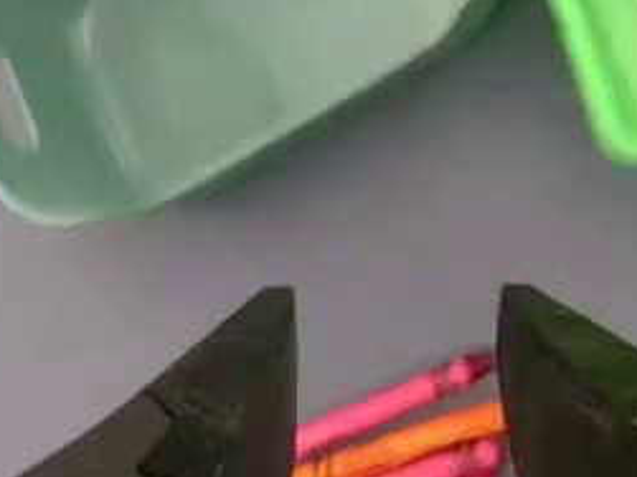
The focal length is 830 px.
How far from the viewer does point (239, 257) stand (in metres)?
0.26

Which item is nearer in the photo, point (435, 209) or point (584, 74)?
point (584, 74)

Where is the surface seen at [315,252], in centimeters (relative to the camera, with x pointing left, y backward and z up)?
(0.1, -25.2, -0.4)

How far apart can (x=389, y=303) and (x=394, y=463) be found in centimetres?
4.5

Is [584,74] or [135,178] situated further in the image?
[135,178]

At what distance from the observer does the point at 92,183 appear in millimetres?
248

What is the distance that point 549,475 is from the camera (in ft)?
0.30

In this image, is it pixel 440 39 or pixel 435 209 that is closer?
pixel 440 39

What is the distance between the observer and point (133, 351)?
0.27m

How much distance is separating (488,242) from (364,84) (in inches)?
2.37

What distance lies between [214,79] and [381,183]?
0.07 metres

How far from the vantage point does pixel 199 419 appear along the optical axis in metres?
0.07

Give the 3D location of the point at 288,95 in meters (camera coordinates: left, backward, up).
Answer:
(0.009, -0.255, 0.045)

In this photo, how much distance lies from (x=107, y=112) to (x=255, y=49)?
54 mm

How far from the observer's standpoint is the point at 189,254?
265 millimetres

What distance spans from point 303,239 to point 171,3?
0.09 meters

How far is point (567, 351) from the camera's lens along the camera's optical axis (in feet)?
0.28

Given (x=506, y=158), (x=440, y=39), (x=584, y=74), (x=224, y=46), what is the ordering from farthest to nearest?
(x=224, y=46) → (x=506, y=158) → (x=440, y=39) → (x=584, y=74)

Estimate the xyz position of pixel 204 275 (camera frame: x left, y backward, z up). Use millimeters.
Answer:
(36, -263, -11)

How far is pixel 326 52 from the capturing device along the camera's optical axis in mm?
252

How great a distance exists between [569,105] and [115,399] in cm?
16.8

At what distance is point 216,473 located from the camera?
0.203ft

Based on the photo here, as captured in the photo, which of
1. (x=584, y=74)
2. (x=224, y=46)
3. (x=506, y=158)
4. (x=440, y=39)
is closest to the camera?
(x=584, y=74)
